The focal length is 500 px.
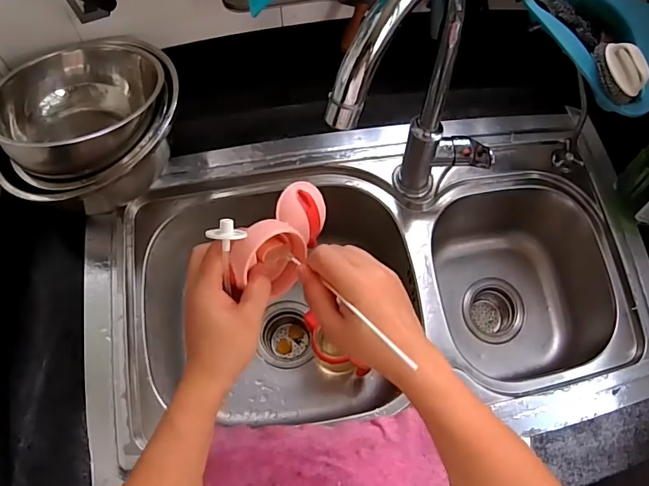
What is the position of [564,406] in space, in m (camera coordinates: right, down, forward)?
(0.306, 0.198, 0.546)

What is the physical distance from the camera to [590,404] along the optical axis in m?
0.546

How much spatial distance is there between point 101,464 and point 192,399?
26.1 centimetres

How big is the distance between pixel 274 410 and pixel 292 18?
1.949 feet

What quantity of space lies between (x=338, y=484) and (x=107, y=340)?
328 millimetres

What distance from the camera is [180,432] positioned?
33.8cm

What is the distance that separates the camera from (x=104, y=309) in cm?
58.1

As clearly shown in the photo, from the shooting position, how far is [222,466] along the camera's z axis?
0.507 metres

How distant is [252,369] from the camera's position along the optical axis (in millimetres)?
741

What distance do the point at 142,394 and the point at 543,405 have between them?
492mm

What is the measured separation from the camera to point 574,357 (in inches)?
27.92

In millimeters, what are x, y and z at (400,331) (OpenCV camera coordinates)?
(58, 66, 368)

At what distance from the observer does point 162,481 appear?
32.1 centimetres

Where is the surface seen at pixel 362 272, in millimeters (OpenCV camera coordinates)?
(30, 23, 379)

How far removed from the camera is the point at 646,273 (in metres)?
0.627

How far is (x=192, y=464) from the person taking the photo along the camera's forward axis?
342 mm
